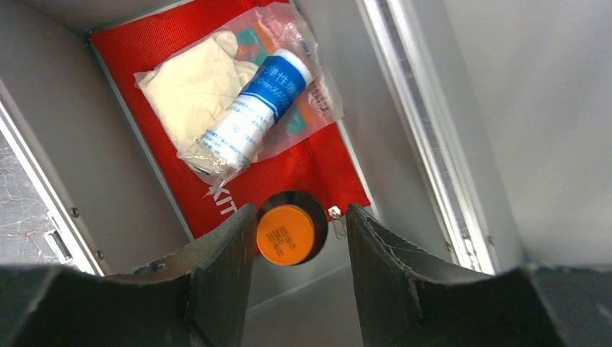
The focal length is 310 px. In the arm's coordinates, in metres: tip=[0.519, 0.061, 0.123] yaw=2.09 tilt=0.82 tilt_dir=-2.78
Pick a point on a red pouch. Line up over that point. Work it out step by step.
Red pouch: pixel (311, 169)
Spot straight below the gripper: (300, 208)
Offset right in the image ≈ 0.021 m
Offset up in the image ≈ 0.013 m
Image right, in the arm's axes = (cos(yaw), sin(yaw)) = (cos(2.09), sin(2.09)) = (-0.496, 0.868)
Image up, in the arm's axes = (-sin(yaw), cos(yaw)) = (-0.868, -0.496)
Move = offset right · image right + offset up · image up = 0.021 · (-0.496, 0.868) + 0.013 · (-0.868, -0.496) = (-0.022, 0.012) m
Target = tip + move = (0.519, 0.061) + (-0.022, 0.012) = (0.497, 0.073) m
Distance to move = √((-0.022)² + 0.012²) = 0.025 m
Lined up to begin with (within 0.02 m)? 0.025 ≥ 0.02, so no
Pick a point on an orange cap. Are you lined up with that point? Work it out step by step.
Orange cap: pixel (286, 228)
Spot straight below the gripper: (300, 208)
Offset right in the image ≈ -0.008 m
Offset up in the image ≈ -0.009 m
Image right, in the arm's axes = (cos(yaw), sin(yaw)) = (cos(2.09), sin(2.09)) = (-0.496, 0.868)
Image up, in the arm's axes = (-sin(yaw), cos(yaw)) = (-0.868, -0.496)
Move = offset right · image right + offset up · image up = -0.008 · (-0.496, 0.868) + (-0.009) · (-0.868, -0.496) = (0.012, -0.002) m
Target = tip + move = (0.519, 0.061) + (0.012, -0.002) = (0.531, 0.059) m
Distance to move = √(0.012² + (-0.002)²) = 0.012 m
Lined up (within 0.02 m)? 0.012 < 0.02, so yes
